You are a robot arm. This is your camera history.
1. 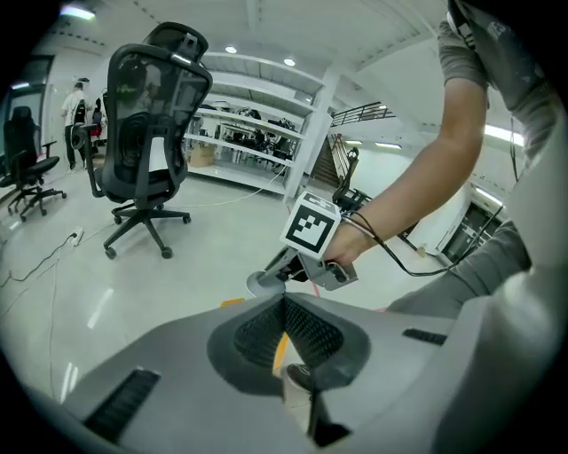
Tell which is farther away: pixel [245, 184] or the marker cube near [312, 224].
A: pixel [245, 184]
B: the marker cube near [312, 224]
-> A
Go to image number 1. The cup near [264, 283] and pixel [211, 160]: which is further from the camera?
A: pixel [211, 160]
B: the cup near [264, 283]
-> A
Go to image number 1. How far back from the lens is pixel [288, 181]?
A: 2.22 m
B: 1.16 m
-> A
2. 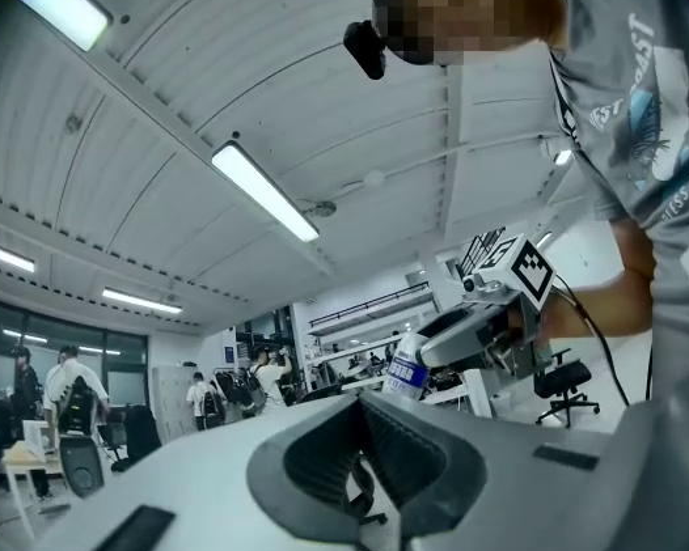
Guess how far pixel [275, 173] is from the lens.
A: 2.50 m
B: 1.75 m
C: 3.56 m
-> B
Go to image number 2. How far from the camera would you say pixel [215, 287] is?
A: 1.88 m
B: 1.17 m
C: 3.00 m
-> C
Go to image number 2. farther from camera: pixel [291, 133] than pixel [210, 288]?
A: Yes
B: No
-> B
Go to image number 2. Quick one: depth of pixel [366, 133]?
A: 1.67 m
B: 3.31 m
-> A
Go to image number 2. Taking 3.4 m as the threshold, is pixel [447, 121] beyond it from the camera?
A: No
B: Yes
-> A
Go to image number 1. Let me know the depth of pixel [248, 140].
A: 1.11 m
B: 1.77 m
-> B
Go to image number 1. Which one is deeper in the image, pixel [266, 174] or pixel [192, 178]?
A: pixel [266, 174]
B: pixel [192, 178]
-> A
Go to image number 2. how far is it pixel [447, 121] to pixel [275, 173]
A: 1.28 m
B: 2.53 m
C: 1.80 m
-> C
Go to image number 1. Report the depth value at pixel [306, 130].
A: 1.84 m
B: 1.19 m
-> A
